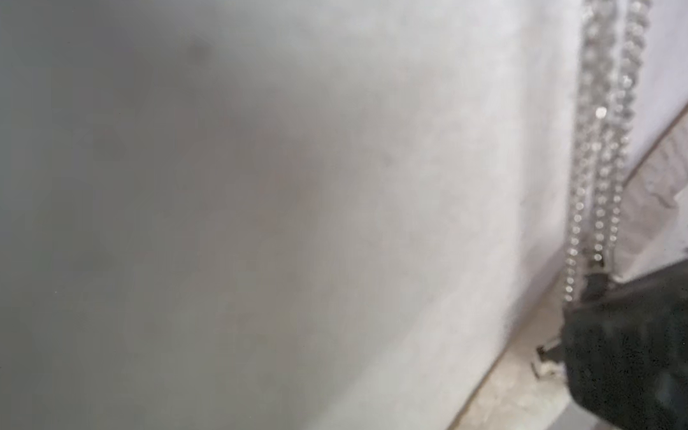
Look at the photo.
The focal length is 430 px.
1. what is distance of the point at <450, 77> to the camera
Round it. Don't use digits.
Four centimetres
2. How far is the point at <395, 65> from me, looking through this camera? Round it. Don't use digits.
Four centimetres
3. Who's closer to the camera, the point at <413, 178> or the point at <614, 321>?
The point at <413, 178>
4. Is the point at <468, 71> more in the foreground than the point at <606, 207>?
Yes
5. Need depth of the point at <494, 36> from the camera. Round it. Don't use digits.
Five centimetres
